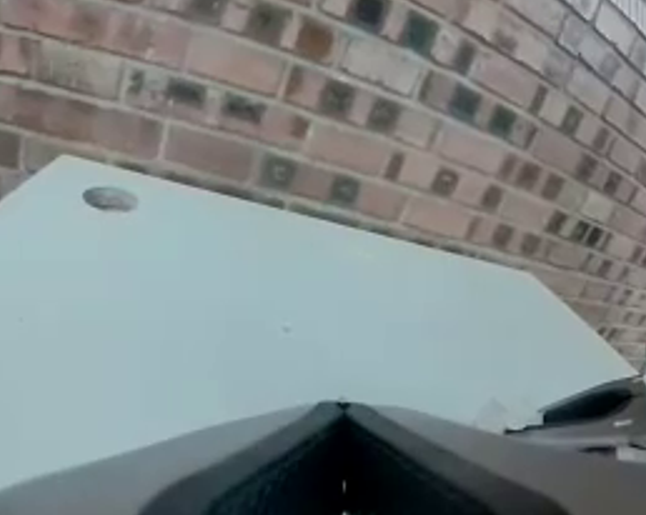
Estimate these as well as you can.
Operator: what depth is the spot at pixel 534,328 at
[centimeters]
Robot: 46.9
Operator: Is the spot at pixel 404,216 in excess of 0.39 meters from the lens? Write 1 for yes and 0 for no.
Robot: 1
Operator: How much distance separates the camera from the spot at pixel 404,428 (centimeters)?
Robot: 9.5
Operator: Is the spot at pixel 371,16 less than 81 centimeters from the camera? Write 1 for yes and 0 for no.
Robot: 1
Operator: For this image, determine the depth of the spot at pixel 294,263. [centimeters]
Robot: 39.8
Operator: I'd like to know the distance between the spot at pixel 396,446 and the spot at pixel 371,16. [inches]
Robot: 18.9
